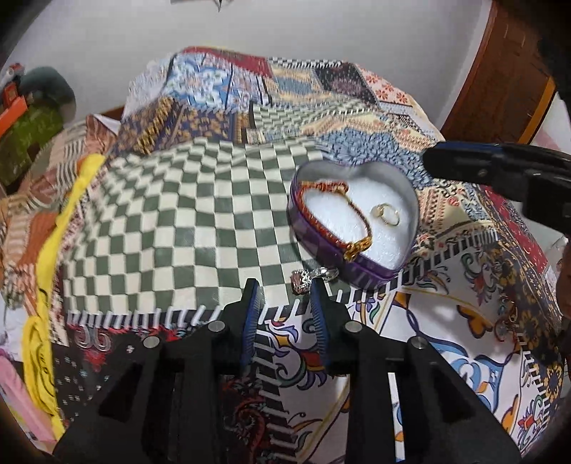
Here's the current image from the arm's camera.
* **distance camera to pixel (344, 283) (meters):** 0.147
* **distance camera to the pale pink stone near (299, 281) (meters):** 0.144
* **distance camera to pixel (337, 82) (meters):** 0.525
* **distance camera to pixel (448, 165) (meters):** 0.090
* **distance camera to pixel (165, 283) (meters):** 0.121
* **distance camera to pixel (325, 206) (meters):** 0.152
